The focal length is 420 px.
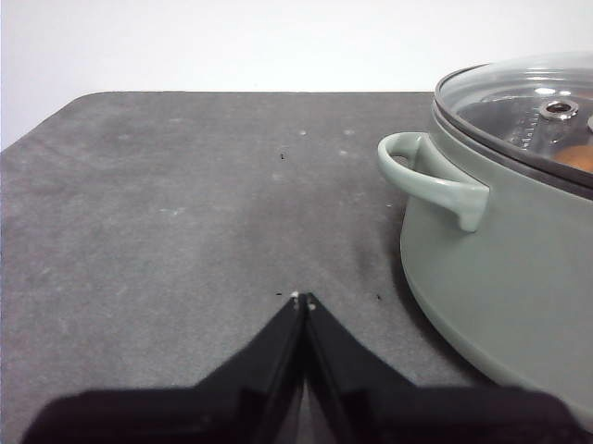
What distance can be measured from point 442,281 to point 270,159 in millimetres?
308

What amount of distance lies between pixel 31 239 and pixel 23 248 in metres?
0.01

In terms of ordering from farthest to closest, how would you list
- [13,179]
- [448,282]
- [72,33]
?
[72,33], [13,179], [448,282]

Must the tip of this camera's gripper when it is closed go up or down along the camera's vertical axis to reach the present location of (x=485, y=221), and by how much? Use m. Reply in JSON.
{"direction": "up", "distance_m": 0.027}

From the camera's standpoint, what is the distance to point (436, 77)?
2.422ft

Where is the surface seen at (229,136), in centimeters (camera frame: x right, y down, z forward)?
(-9.9, -11.6, 56.4)

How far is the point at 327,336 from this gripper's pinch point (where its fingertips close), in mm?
33

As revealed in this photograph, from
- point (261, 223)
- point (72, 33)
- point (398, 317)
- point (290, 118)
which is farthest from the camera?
point (72, 33)

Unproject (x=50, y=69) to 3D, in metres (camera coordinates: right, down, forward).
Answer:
(-0.417, -0.253, 0.696)

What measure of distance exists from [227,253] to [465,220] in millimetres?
203

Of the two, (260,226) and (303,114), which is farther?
(303,114)

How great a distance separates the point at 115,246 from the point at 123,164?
16.7 cm

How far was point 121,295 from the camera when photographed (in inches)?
11.98

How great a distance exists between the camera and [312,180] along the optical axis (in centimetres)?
45.9

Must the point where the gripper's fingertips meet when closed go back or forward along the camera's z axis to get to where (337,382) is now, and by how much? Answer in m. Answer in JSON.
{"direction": "back", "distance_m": 0.053}

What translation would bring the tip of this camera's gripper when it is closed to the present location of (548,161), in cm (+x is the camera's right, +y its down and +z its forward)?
(10.0, -5.2, 3.9)

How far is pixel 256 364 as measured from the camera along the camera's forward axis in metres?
0.09

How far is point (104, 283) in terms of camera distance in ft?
1.03

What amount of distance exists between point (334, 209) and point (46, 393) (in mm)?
269

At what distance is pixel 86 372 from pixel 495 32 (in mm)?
752

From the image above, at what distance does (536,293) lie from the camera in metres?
0.19

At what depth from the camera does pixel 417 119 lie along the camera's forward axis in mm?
627

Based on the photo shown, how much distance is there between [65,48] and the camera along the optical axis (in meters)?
0.68

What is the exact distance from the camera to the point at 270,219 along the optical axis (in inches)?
15.44

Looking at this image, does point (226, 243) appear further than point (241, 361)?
Yes

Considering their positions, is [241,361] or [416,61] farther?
[416,61]

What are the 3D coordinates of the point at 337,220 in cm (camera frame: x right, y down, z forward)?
(3.2, -0.2, 39.3)
